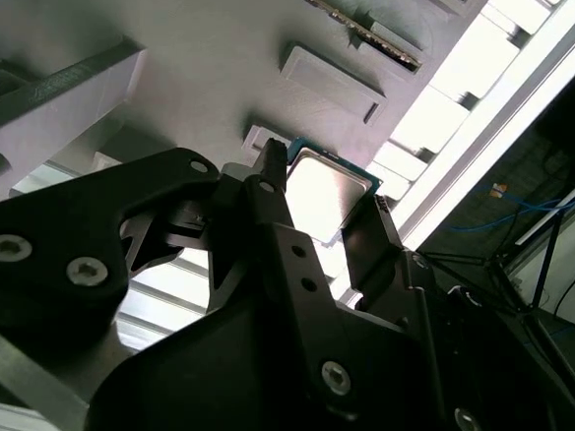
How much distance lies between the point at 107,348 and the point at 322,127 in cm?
18.4

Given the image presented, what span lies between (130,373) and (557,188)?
1.433 metres

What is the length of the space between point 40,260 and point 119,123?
0.186m

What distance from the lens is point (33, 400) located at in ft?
0.203

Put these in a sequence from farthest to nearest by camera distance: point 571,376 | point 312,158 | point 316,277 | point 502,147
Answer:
point 571,376 > point 502,147 > point 312,158 > point 316,277

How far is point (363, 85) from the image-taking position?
205 millimetres

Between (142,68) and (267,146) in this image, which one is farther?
(142,68)

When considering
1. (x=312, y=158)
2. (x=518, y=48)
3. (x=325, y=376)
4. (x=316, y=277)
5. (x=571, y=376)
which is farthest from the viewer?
(x=571, y=376)

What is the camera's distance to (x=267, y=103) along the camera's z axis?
22.0cm

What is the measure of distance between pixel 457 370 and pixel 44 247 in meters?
0.080

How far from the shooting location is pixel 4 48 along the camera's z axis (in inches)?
8.22

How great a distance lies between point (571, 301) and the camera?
4.219ft

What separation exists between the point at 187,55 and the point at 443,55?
0.448 ft

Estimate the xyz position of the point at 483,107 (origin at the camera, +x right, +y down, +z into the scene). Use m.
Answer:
(0.117, -0.064, 0.227)

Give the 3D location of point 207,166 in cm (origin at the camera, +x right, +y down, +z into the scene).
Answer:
(-2.3, -1.4, 11.3)

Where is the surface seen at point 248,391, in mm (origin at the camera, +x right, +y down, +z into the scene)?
(-6, 28, 63)

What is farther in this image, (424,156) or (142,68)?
(424,156)

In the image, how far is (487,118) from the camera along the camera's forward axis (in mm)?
231

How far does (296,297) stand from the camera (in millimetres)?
75

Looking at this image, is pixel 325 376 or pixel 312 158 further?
pixel 312 158

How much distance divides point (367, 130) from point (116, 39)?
0.477 ft

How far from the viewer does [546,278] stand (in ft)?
4.039

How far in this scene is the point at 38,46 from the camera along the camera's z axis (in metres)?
0.207
